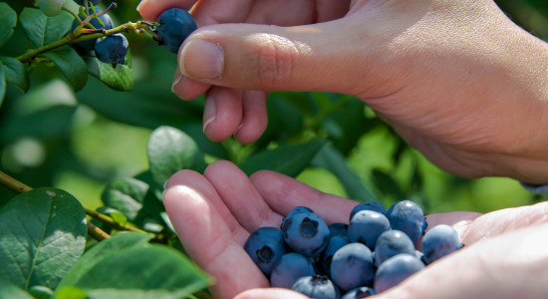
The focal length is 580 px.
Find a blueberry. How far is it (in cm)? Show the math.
Pixel: (396, 271)
Edge pixels: (375, 284), (417, 259)
Size in the image = sqrt((417 - 375)^2 + (284 - 259)^2) = 49 px
Real size: about 1.6 cm
Distance = focal length * real size / size in the image = 580 * 1.6 / 49 = 18.9 cm
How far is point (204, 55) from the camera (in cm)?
23.6
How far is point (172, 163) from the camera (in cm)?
26.0
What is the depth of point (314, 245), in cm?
22.6
